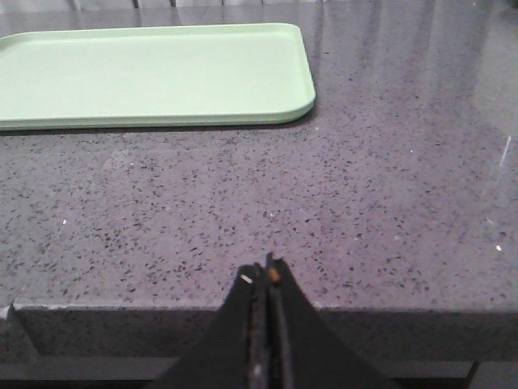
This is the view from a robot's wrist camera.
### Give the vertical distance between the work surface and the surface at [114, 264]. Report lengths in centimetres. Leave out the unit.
0.0

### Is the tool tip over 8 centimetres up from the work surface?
No

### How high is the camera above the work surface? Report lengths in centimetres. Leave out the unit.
13.9

